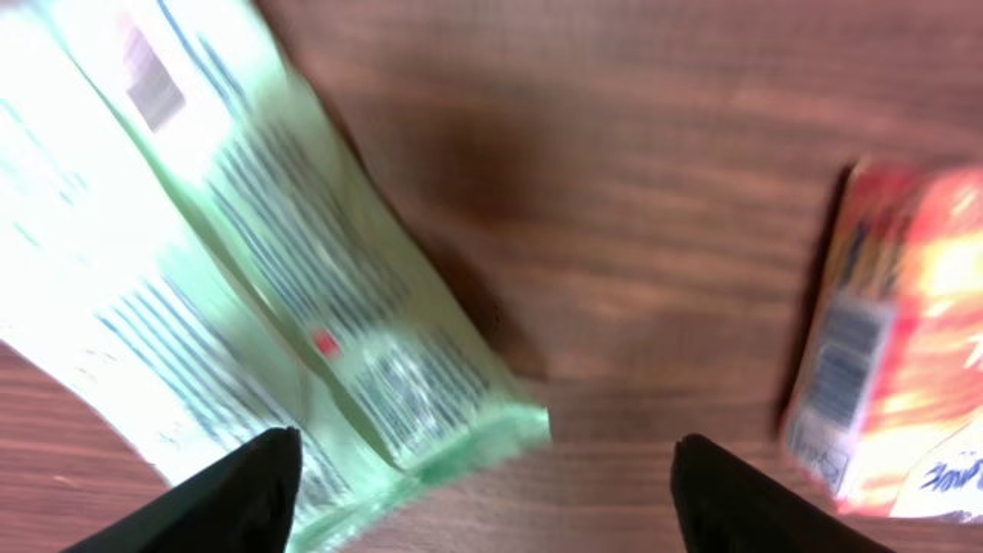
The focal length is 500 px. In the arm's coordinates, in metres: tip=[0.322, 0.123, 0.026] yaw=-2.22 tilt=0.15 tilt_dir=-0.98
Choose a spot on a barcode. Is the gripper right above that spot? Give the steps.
Barcode: pixel (155, 94)
Where the gripper would land: (481, 379)
Gap right in the picture ≈ -0.069 m
Gap up in the picture ≈ 0.067 m
Picture right, in the arm's axes = (cos(yaw), sin(yaw)) = (cos(-2.22), sin(-2.22)) = (-0.605, -0.797)
Picture up, in the arm's axes = (-sin(yaw), cos(yaw)) = (0.797, -0.605)
Move = gap right × picture right + gap up × picture up = -0.069 × (-0.605, -0.797) + 0.067 × (0.797, -0.605) = (0.095, 0.014) m
Target = tip + move = (0.322, 0.123) + (0.095, 0.014) = (0.417, 0.137) m
Distance to move = √(0.095² + 0.014²) = 0.096 m
Lined up (within 0.02 m)? 0.096 ≥ 0.02, so no
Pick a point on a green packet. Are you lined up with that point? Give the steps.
Green packet: pixel (223, 278)
Where the gripper would land: (481, 379)
Gap right in the picture ≈ -0.061 m
Gap up in the picture ≈ 0.027 m
Picture right, in the arm's axes = (cos(yaw), sin(yaw)) = (cos(-2.22), sin(-2.22)) = (-0.605, -0.797)
Picture up, in the arm's axes = (-sin(yaw), cos(yaw)) = (0.797, -0.605)
Move = gap right × picture right + gap up × picture up = -0.061 × (-0.605, -0.797) + 0.027 × (0.797, -0.605) = (0.058, 0.032) m
Target = tip + move = (0.322, 0.123) + (0.058, 0.032) = (0.380, 0.155) m
Distance to move = √(0.058² + 0.032²) = 0.066 m
Lined up (within 0.02 m)? 0.066 ≥ 0.02, so no
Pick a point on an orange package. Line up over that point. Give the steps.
Orange package: pixel (885, 412)
Where the gripper would land: (481, 379)
Gap right in the picture ≈ 0.085 m
Gap up in the picture ≈ 0.002 m
Picture right, in the arm's axes = (cos(yaw), sin(yaw)) = (cos(-2.22), sin(-2.22)) = (-0.605, -0.797)
Picture up, in the arm's axes = (-sin(yaw), cos(yaw)) = (0.797, -0.605)
Move = gap right × picture right + gap up × picture up = 0.085 × (-0.605, -0.797) + 0.002 × (0.797, -0.605) = (-0.050, -0.069) m
Target = tip + move = (0.322, 0.123) + (-0.050, -0.069) = (0.272, 0.054) m
Distance to move = √((-0.050)² + (-0.069)²) = 0.085 m
Lined up to begin with (within 0.02 m)? 0.085 ≥ 0.02, so no
